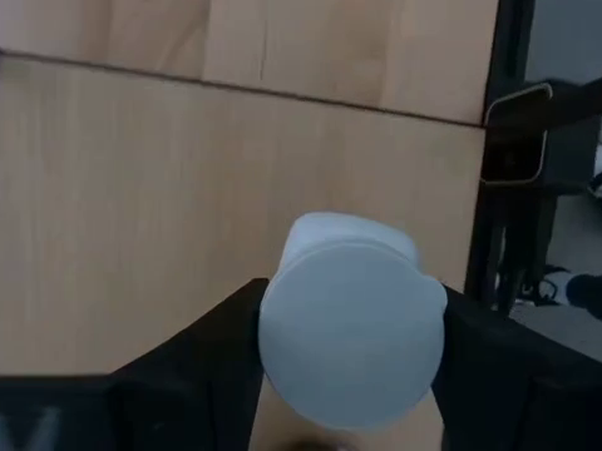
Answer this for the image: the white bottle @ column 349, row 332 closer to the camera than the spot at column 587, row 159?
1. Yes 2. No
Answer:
1.
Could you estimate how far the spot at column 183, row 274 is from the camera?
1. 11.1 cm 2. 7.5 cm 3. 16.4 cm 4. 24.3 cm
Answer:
3.
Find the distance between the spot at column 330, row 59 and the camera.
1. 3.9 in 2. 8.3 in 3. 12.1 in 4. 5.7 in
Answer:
2.
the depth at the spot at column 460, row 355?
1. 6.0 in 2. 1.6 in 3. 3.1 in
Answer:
3.
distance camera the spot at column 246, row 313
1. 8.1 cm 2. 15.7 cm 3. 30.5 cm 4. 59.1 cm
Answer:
1.
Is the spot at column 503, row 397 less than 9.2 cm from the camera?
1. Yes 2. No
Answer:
1.
